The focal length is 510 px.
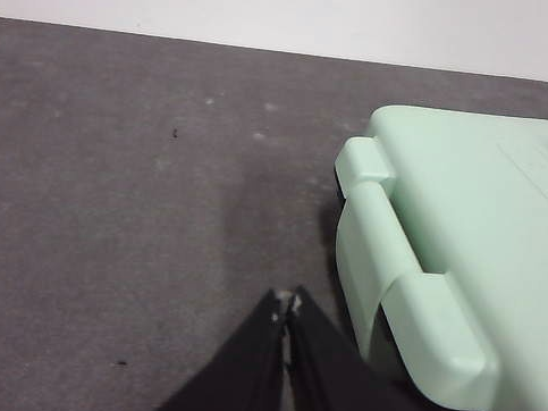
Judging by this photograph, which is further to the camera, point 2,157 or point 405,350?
point 2,157

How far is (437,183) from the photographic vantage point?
26.4cm

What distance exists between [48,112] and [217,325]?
283mm

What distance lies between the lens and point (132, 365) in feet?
0.841

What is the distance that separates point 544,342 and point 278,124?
1.192 ft

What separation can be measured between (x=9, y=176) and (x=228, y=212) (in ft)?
0.512

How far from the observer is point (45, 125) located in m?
0.439

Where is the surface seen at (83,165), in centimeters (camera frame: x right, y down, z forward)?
(-14.5, -3.1, 39.5)

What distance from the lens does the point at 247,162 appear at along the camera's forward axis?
0.433 m

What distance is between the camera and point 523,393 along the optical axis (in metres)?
0.168

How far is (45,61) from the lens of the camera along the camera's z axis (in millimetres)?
554

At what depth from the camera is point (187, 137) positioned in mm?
454

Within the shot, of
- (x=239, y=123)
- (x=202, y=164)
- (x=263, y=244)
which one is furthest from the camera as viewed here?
(x=239, y=123)

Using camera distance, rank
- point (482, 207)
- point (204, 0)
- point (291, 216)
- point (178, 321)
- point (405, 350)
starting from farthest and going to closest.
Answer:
point (204, 0)
point (291, 216)
point (178, 321)
point (482, 207)
point (405, 350)

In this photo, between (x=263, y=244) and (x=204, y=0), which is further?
(x=204, y=0)

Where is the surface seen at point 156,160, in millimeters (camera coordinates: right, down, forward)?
(-95, -36, 415)

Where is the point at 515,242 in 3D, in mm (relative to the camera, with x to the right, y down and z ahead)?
(106, 16, 226)

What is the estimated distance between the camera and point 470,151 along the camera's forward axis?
0.983ft

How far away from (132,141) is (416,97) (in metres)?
0.359

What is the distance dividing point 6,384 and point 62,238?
103 mm

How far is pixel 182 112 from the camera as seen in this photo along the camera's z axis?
49.6 centimetres

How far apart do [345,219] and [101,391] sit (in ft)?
0.489

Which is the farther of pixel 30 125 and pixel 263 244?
pixel 30 125
